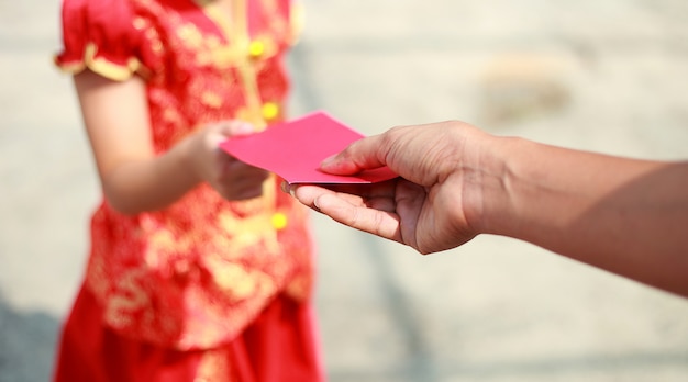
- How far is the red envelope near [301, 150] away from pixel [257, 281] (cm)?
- I'd say 16.5 centimetres.
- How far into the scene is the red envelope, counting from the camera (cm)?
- Roughly 92.5 centimetres from the viewpoint.
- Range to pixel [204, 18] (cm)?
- Roughly 99.5 centimetres.
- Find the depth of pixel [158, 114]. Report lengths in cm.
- Maybe 100.7 centimetres.
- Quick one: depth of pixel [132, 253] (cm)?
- Pixel [132, 253] sits about 103.0 centimetres away.
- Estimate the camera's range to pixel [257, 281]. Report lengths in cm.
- Depth: 105.0 centimetres.
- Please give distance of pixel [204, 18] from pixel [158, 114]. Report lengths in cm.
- Around 8.1 centimetres.
